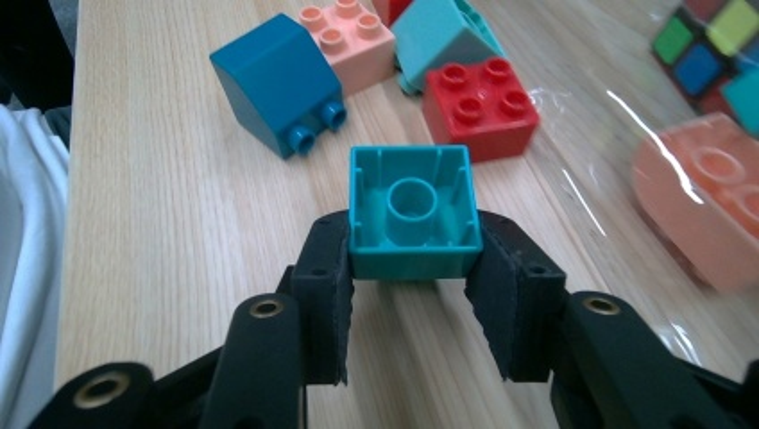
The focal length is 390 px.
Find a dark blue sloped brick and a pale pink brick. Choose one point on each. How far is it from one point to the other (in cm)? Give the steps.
Dark blue sloped brick: at (280, 83), depth ≈ 13.0 cm
Pale pink brick: at (349, 42), depth ≈ 14.7 cm
Offset in the image plane ≈ 3.1 cm
Depth offset = 14.7 - 13.0 = 1.7 cm
Total distance = √(offset in the image plane² + depth offset²) = √(3.1² + 1.7²) = 3.5 cm
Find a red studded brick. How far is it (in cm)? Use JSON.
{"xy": [482, 106], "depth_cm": 12.8}
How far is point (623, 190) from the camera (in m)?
0.137
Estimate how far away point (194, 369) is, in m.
0.062
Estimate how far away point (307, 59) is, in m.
0.133
